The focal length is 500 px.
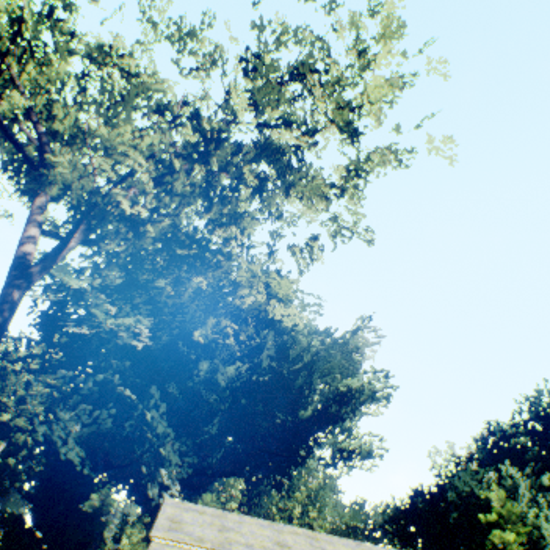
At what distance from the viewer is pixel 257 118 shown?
15908 mm

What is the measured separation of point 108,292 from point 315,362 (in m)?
20.4

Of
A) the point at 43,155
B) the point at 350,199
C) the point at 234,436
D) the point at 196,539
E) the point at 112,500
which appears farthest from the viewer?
the point at 112,500

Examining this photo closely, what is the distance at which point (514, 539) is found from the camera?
127 feet

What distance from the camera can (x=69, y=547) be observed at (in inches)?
2090

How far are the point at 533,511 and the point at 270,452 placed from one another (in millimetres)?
25714

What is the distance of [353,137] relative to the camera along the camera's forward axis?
41.9ft

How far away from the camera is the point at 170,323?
4811 cm

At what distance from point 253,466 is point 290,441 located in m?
5.98

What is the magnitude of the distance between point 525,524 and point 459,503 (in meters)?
6.42

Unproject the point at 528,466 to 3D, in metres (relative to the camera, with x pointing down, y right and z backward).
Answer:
(19.37, 25.43, -48.95)

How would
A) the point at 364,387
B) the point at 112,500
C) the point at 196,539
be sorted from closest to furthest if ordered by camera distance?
the point at 196,539 → the point at 364,387 → the point at 112,500

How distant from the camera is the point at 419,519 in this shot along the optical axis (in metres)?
54.3

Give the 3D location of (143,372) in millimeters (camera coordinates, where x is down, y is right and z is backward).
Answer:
(10031, -13314, -49887)

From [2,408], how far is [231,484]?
143 ft

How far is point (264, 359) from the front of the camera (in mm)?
47276

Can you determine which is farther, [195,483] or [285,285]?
[195,483]

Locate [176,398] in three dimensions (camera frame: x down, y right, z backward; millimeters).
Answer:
(12162, -9559, -47530)

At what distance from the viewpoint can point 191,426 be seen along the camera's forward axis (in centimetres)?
4749

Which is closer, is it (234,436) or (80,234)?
(80,234)

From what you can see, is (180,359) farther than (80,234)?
Yes

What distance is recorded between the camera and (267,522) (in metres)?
24.3

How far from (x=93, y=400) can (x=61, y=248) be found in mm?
35170
